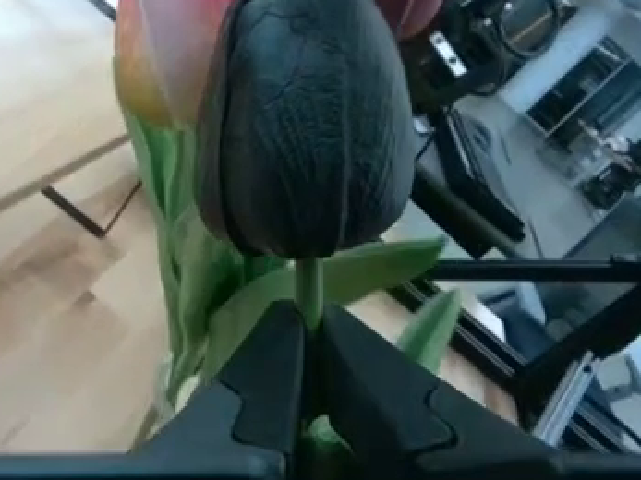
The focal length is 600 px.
Between point (422, 224) and point (300, 152), the lens is nearest to point (300, 152).
Of the two, point (85, 309) and the dark maroon tulip located at (309, 108), the one nearest the camera is the dark maroon tulip located at (309, 108).
Comparing point (263, 185) with point (143, 6), the object at greater depth is point (143, 6).
In camera coordinates, point (176, 84) has a depth of 14.7 cm.
Along the camera's viewing axis, point (265, 333) is 9.0 cm out.
